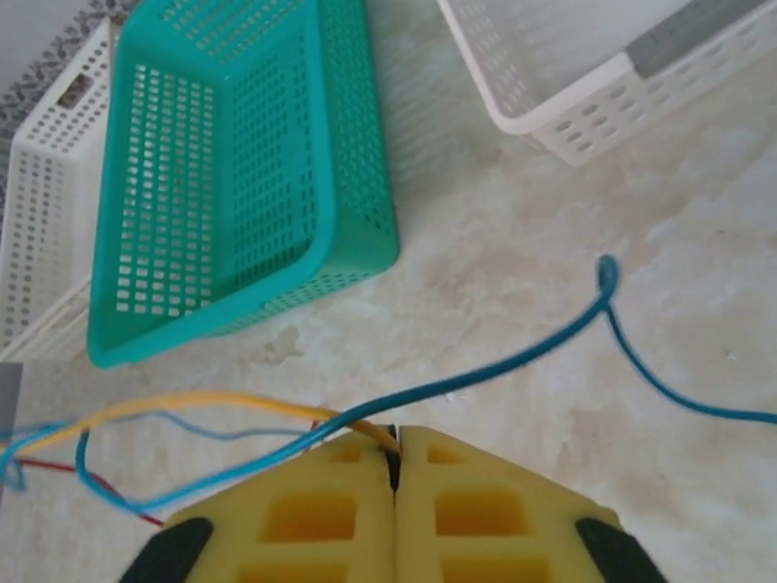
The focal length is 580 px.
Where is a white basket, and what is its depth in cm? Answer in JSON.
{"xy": [54, 168], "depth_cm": 79.4}
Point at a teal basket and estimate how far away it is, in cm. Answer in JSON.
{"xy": [245, 207], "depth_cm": 52.7}
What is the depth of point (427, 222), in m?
0.394
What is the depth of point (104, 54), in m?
0.693
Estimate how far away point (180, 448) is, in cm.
50.0
